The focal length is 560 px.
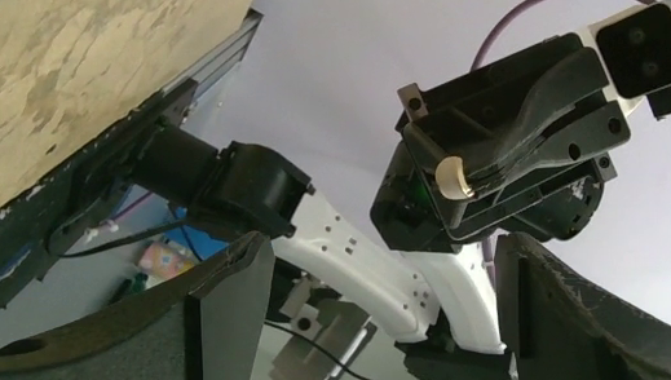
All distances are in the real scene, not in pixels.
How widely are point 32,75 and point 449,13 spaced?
1.710 feet

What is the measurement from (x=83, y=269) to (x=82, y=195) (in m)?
0.195

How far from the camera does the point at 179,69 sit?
0.549m

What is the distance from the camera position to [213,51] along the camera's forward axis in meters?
0.640

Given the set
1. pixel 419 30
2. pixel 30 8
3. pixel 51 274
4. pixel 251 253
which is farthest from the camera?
pixel 419 30

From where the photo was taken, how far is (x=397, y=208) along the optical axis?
0.388 m

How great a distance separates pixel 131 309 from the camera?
0.096m

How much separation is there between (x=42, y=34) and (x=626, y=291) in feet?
2.836

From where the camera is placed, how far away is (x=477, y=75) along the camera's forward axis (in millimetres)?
270

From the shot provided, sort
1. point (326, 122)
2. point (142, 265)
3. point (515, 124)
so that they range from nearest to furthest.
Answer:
point (515, 124)
point (326, 122)
point (142, 265)

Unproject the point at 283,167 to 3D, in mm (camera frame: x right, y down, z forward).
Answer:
(-45, -21, 521)

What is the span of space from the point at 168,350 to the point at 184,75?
0.520 meters

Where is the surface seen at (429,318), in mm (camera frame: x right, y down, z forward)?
(97, 129, 563)

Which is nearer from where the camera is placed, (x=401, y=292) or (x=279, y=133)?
(x=401, y=292)

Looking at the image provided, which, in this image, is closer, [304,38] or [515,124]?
[515,124]

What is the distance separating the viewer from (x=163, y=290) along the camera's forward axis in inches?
4.13

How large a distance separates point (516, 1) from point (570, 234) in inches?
16.57

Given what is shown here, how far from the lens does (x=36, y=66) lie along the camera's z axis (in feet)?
0.980

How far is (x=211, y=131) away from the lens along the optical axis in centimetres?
85.6

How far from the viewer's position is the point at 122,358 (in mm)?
77

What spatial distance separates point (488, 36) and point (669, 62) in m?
0.445

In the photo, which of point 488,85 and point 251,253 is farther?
point 488,85

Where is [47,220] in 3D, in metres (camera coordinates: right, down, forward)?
(-0.201, 0.020, 0.429)
